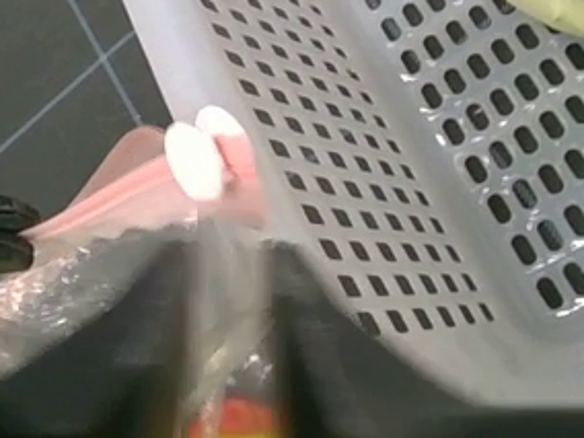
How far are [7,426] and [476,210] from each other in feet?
0.81

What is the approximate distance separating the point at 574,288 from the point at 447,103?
0.07 meters

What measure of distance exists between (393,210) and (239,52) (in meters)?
0.07

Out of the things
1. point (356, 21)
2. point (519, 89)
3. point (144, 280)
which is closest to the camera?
point (144, 280)

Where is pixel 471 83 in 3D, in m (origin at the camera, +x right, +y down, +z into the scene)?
(0.062, -0.047, 0.281)

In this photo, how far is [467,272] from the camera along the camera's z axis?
25.5 cm

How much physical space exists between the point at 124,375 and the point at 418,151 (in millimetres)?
211

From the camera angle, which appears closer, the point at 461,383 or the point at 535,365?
the point at 461,383

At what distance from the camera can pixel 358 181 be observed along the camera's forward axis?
235mm

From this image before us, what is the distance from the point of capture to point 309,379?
0.09 meters

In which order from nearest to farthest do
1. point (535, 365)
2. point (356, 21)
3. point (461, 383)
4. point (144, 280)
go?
point (144, 280) < point (461, 383) < point (535, 365) < point (356, 21)

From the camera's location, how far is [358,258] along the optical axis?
21.4 cm

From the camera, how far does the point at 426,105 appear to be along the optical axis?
0.29 meters

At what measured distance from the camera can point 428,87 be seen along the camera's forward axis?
289mm

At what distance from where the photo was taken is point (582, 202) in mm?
260

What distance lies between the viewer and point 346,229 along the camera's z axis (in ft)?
0.69

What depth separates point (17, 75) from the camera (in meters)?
0.38

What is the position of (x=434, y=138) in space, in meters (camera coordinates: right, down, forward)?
(0.049, -0.028, 0.283)

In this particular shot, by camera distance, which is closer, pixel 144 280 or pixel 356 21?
pixel 144 280

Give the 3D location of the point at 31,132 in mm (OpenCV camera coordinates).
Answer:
(-122, -40, 367)

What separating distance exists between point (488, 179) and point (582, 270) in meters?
0.04

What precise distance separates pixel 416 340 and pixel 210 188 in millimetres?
84
